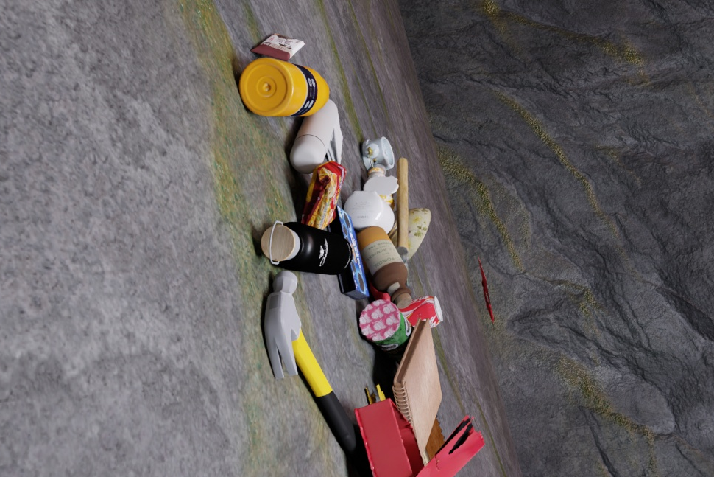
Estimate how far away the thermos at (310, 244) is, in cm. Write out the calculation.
Opposite edges: (261, 237), (350, 259)
Real size parallel to the image plane ≈ 12.1 cm
Size in pixels = √((350 - 261)² + (259 - 237)²) = 92 px
Focal length ≈ 680 px
Depth = focal length × real size / size in pixels = 680 × 12.1 / 92 = 89.4 cm
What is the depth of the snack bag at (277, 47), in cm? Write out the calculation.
Opposite edges: (251, 50), (304, 42)
Real size parallel to the image plane ≈ 8.4 cm
Size in pixels = √((304 - 251)² + (50 - 42)²) = 54 px
Depth = focal length × real size / size in pixels = 680 × 8.4 / 54 = 105.8 cm
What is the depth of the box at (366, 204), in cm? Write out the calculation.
Opposite edges: (385, 176), (385, 232)
Real size parallel to the image plane ≈ 10.7 cm
Size in pixels = 232 - 176 = 56 px
Depth = focal length × real size / size in pixels = 680 × 10.7 / 56 = 129.9 cm
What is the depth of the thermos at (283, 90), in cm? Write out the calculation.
Opposite edges: (238, 87), (328, 87)
Real size parallel to the image plane ≈ 13.3 cm
Size in pixels = 328 - 238 = 90 px
Depth = focal length × real size / size in pixels = 680 × 13.3 / 90 = 100.5 cm
